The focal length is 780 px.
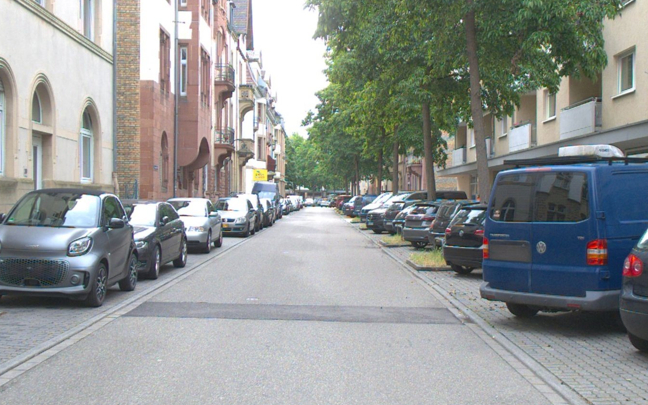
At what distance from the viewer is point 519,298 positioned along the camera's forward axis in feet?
30.7

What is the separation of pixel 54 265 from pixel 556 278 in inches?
253

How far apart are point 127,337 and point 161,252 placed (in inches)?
250

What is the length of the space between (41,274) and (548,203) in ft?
22.0

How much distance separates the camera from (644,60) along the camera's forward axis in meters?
24.0

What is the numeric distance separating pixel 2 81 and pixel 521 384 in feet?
40.9

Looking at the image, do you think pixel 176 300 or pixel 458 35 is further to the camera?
pixel 458 35

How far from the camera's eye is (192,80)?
33.0m

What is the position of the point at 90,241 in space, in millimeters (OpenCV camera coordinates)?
(-3149, 503, 10435)

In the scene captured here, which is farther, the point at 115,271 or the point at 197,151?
the point at 197,151

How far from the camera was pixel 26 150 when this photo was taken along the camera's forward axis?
16.4 meters

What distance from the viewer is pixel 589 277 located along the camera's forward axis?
8.78m

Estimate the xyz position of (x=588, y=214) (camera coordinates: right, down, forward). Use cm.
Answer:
(305, 14, 895)

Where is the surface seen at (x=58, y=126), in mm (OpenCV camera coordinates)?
(-6278, -1723, 18347)

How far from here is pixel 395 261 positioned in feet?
64.4

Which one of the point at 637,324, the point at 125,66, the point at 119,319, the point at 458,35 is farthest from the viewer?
the point at 125,66

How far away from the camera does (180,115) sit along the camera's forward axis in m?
33.0

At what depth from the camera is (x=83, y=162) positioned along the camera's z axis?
21.3 m

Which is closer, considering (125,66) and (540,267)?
(540,267)

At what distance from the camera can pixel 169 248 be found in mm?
15243

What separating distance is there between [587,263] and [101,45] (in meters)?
16.9

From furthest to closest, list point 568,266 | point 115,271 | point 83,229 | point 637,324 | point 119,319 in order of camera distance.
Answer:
point 115,271 > point 83,229 > point 119,319 > point 568,266 > point 637,324

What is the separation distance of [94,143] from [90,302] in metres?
12.2
